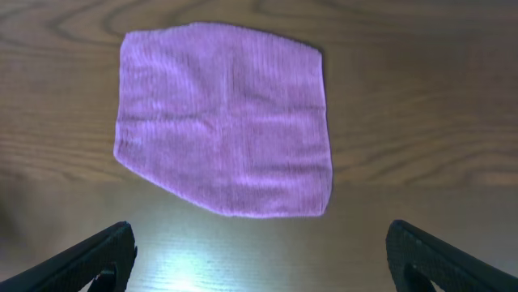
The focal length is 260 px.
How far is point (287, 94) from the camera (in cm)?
36.9
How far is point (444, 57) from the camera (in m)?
0.35
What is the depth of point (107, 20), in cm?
41.4
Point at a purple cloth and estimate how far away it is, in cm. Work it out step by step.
Location: (222, 137)
Opposite edges: (118, 112), (326, 126)
Size in pixels = sqrt((326 - 118)^2 + (126 - 112)^2) = 208 px
Real size: about 30.7 cm
Depth = focal length * real size / size in pixels = 260 * 30.7 / 208 = 38.4 cm
